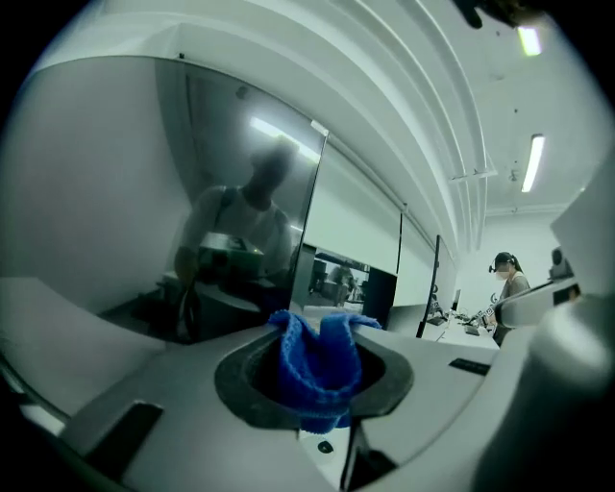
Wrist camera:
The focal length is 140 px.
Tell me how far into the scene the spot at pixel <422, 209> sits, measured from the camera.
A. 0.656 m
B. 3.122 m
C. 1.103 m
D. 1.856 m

C.

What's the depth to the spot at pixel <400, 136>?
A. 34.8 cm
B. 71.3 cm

B.

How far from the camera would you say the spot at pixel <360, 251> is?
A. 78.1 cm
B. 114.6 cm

A.

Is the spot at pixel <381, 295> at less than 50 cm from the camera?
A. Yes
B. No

B.

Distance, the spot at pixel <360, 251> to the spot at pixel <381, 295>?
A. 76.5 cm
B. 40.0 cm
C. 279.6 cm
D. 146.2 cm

B.

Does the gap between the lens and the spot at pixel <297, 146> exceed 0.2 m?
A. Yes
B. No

B.

